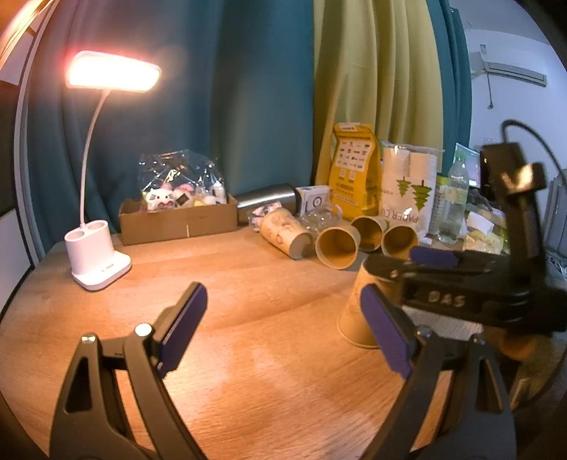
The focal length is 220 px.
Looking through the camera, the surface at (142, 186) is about 39.7 cm away.
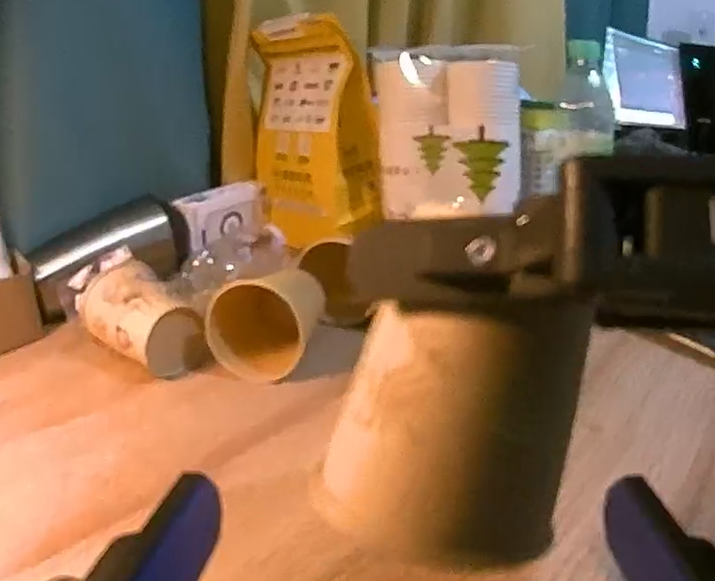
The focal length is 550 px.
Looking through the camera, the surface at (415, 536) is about 11.9 cm away.
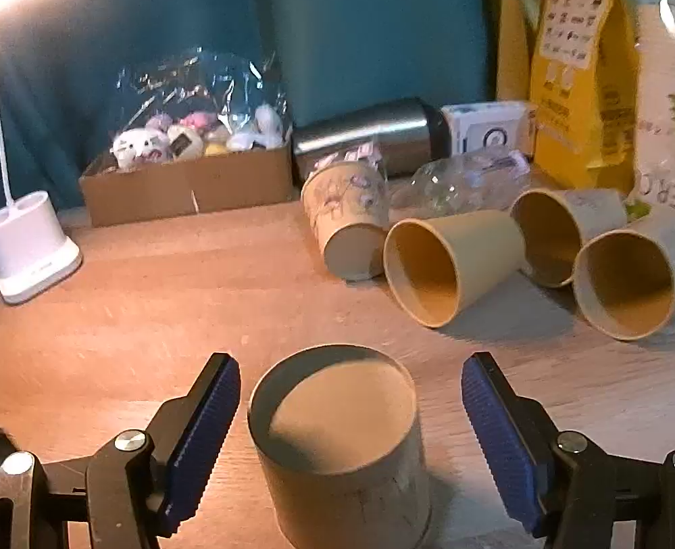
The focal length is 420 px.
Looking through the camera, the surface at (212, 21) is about 43.7 cm away.
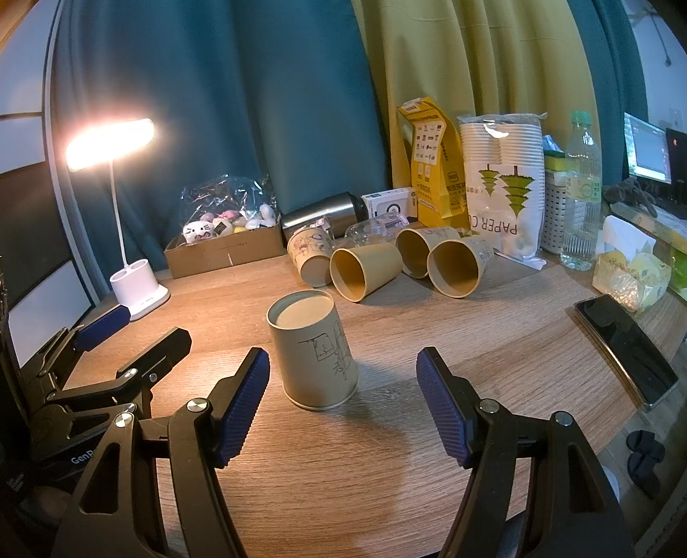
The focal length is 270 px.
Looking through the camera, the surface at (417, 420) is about 19.3 cm away.
